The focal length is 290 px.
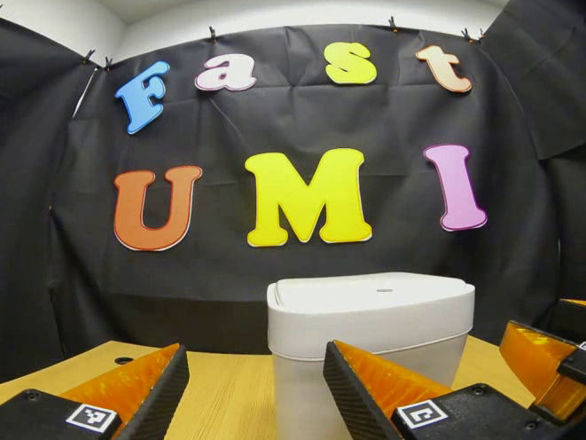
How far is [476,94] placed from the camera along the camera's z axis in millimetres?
752

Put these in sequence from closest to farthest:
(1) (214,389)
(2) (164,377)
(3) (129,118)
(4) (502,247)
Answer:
(2) (164,377) → (1) (214,389) → (4) (502,247) → (3) (129,118)

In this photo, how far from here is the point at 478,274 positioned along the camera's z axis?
696mm

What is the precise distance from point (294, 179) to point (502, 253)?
67.3cm

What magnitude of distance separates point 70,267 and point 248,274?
0.606 metres

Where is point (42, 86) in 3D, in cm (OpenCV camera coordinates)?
(-89.2, -58.6, 61.5)

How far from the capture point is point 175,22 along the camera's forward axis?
1106 mm

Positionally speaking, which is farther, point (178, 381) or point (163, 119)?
point (163, 119)

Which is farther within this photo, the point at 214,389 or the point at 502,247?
the point at 502,247

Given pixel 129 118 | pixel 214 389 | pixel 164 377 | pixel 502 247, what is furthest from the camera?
pixel 129 118

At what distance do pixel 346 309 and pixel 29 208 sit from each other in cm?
97.8

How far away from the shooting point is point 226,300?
27.73 inches

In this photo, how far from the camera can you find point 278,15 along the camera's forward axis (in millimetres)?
986

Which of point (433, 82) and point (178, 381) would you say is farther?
point (433, 82)

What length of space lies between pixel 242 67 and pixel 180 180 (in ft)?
1.685

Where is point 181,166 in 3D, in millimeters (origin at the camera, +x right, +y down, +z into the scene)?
(-337, -189, 802)

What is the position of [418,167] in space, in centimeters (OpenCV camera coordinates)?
(37.3, -17.7, 77.0)

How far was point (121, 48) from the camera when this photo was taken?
1.033m

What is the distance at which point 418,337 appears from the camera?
0.193m

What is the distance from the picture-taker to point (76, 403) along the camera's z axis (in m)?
0.054

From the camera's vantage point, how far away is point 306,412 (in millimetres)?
189

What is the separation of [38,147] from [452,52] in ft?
5.193

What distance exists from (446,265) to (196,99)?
3.211 ft
